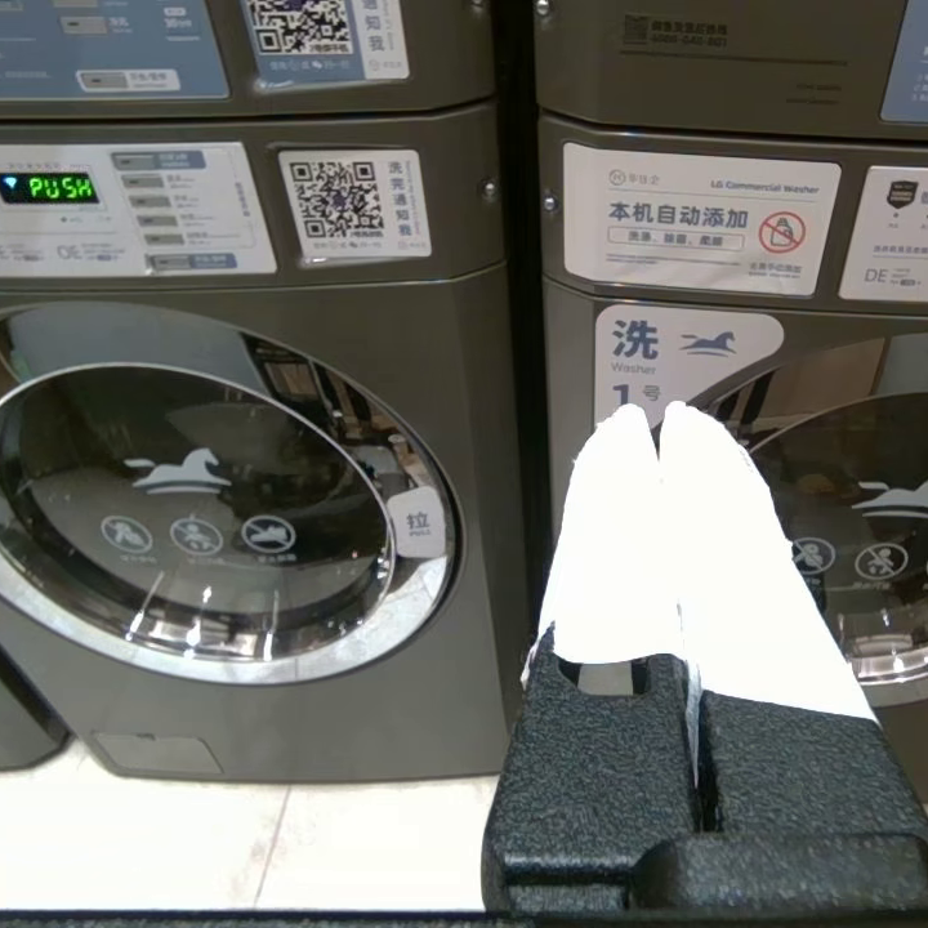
To set a sponge in the same half of the image as the dryer, should the robot put it in the right or left half?

left

Someone directly behind the camera, looking where it looks, wants to face the dryer. Should they turn left or right?

left

